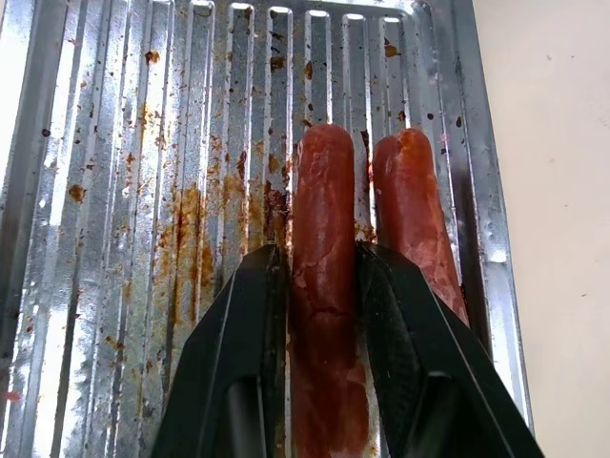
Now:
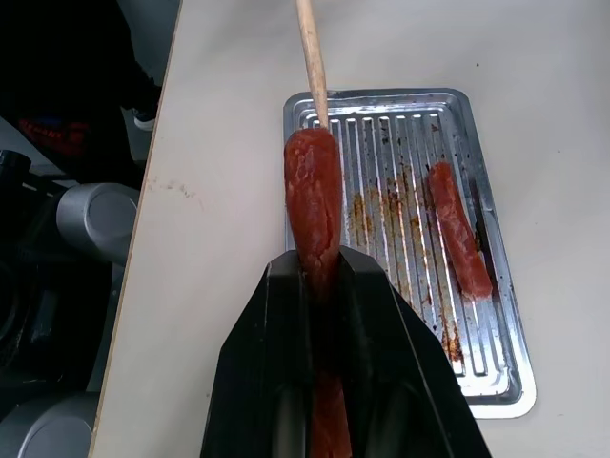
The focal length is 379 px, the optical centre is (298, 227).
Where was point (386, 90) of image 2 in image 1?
out of view
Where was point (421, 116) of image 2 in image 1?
[365, 20]
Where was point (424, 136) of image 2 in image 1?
[367, 66]
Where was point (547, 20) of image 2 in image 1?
out of view
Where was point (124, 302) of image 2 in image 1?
out of view
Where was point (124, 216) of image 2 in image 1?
out of view
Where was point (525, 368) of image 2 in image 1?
out of view
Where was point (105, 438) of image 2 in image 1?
out of view
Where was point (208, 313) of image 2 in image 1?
out of view
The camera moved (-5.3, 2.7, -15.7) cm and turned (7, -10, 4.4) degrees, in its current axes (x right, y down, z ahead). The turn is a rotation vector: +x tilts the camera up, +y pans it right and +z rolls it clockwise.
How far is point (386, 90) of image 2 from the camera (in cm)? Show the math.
Match in image 1: out of view, so can't triangulate
Depth ≈ 29.1 cm
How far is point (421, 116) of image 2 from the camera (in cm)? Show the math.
Match in image 1: (365, 20)
Lens distortion: small
Corrected for the turn = (365, 20) rotated by (-7, 10, -4.4) degrees = (416, 63)
Parallax in y = 63 - 116 = -53 px
Pixels from centre = 63 - 227 = -164 px
Depth = (focal length * move down - pixels from centre * move ahead) / parallax = (379 * 2.7 - (-164) * (-15.7)) / (-53) = (1023.3 - 2574.8) / (-53) = -1551.5 / (-53) = 29.3 cm
